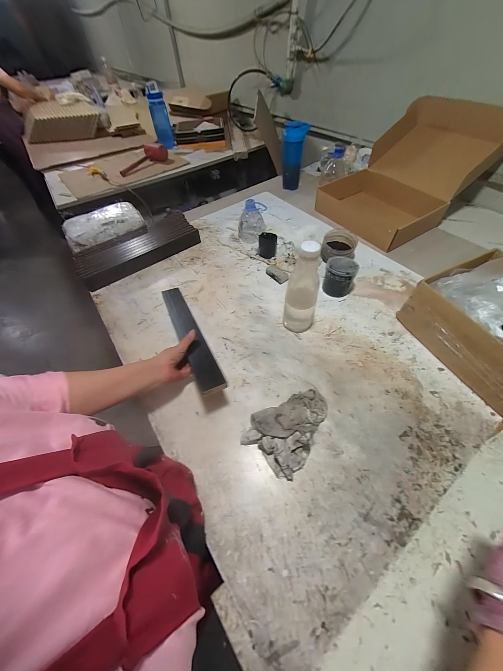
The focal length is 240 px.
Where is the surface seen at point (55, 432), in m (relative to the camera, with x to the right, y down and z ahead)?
(-0.196, 0.097, 0.237)

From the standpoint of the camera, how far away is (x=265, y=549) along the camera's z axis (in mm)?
367

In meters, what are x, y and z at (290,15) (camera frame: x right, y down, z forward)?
(0.183, -1.513, 1.122)

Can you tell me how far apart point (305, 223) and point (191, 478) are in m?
0.881

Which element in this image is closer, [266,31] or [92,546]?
[92,546]

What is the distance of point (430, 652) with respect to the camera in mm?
313

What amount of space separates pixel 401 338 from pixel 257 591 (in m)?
0.575

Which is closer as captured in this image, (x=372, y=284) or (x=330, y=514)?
(x=330, y=514)

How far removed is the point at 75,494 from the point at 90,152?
269.9 cm

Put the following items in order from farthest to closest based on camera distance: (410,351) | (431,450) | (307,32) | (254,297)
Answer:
(307,32) > (254,297) > (410,351) > (431,450)

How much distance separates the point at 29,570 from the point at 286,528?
1.118 feet

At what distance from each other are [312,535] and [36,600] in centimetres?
35.8

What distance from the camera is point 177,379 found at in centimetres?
49.2

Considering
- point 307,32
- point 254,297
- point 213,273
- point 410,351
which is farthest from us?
point 307,32

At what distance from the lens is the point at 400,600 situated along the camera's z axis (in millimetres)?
343

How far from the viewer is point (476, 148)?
90.7 centimetres

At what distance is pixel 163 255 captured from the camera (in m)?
0.833

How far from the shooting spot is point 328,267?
633 mm

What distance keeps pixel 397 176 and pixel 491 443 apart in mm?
1062

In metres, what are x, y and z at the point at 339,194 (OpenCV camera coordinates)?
(0.370, -0.595, 1.001)

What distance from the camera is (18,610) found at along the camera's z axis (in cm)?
13.9

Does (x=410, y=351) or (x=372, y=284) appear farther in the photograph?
(x=372, y=284)

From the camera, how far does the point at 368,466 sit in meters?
0.431
